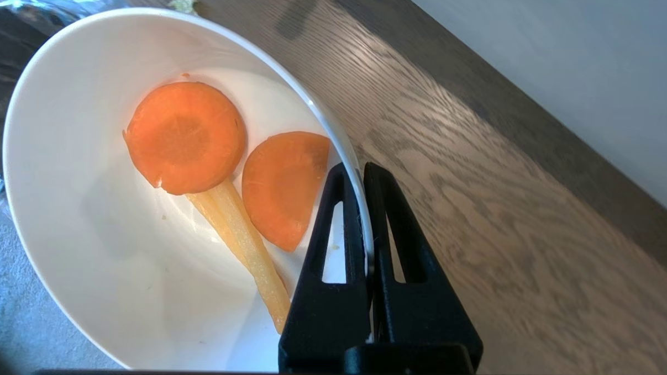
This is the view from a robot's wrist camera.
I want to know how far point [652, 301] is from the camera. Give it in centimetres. roughly 57.3 centimetres
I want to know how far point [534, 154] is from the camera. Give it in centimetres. roughly 54.2 centimetres
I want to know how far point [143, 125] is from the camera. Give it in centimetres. roughly 12.9 centimetres
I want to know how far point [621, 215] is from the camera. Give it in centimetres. roughly 54.6 centimetres
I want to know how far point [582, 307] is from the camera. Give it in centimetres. roughly 59.1 centimetres
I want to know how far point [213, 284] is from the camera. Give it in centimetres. roughly 15.5 centimetres
